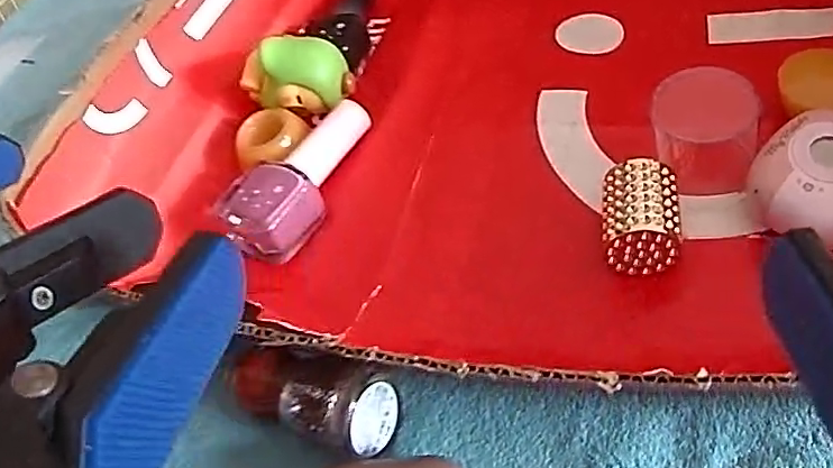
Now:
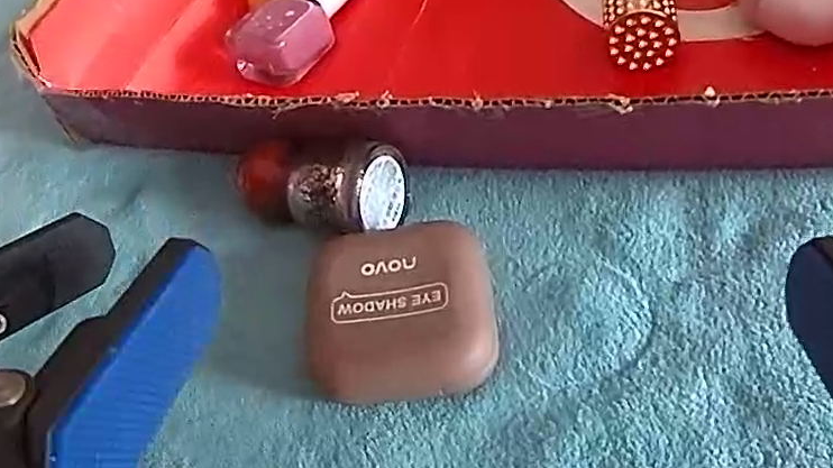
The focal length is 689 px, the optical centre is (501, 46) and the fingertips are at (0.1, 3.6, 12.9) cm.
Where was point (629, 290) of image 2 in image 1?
out of view
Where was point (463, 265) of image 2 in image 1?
out of view
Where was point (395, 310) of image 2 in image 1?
out of view
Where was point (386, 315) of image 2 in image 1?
out of view
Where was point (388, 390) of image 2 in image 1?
out of view
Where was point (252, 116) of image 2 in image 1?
[240, 335]
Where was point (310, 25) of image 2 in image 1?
[299, 205]
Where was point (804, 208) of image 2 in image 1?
[795, 441]
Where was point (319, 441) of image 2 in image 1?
out of view
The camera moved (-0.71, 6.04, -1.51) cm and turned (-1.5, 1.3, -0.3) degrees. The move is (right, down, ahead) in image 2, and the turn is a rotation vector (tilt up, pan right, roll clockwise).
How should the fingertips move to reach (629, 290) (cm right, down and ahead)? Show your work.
Same point in image 1: out of view, so can't triangulate
Depth by eye ≈ 16.9 cm
Right of the camera ≈ 3.3 cm
Down from the camera ≈ 6.3 cm
From the fingertips = (right, down, depth) - fingertips = (3.3, 6.3, 16.9) - (0.1, 3.6, 12.9) = (3.2, 2.7, 4.0) cm
Between the fingers? no
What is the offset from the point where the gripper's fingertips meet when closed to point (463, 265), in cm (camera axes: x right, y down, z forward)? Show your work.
Same point in image 1: out of view, so can't triangulate
Depth by eye ≈ 16.5 cm
Right of the camera ≈ -0.9 cm
Down from the camera ≈ 5.4 cm
From the fingertips = (right, down, depth) - fingertips = (-0.9, 5.4, 16.5) - (0.1, 3.6, 12.9) = (-1.0, 1.8, 3.6) cm
Between the fingers? no
